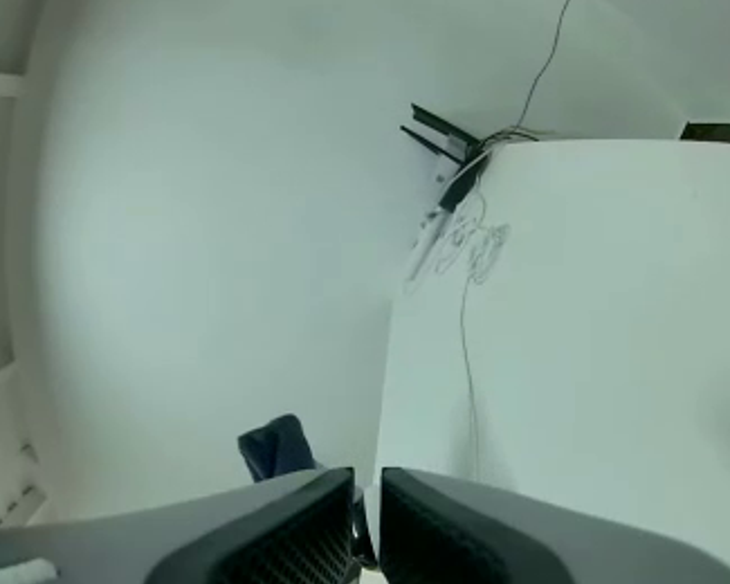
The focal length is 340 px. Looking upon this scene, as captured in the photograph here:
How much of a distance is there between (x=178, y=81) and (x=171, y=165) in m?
0.294

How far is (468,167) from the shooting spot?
2.455 feet

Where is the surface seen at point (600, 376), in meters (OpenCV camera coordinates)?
(0.160, 0.057, 0.198)

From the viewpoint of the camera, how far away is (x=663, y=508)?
0.367 feet

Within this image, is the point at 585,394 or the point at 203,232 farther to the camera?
the point at 203,232

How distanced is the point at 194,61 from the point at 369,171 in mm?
721

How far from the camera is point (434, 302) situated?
681 mm

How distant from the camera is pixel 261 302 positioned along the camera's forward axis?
4.102ft

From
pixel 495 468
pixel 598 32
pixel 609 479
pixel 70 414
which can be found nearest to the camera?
pixel 609 479

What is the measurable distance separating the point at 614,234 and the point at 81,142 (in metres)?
1.688

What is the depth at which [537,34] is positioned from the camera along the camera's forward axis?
0.827 m

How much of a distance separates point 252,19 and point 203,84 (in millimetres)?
270

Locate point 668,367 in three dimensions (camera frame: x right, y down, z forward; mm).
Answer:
(170, 41, 149)

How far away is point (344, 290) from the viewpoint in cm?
120.6

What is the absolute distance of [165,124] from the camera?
41.22 inches

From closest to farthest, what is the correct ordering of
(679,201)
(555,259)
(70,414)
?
1. (679,201)
2. (555,259)
3. (70,414)

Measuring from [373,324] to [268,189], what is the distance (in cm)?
60.6

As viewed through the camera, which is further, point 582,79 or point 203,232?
point 203,232

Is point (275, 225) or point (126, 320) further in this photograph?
point (126, 320)

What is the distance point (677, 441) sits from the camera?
124 millimetres

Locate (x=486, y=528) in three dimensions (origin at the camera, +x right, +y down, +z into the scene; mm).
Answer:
(26, 51, 61)

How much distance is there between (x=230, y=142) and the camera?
1.058 m

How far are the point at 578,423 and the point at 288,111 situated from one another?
1.123 meters
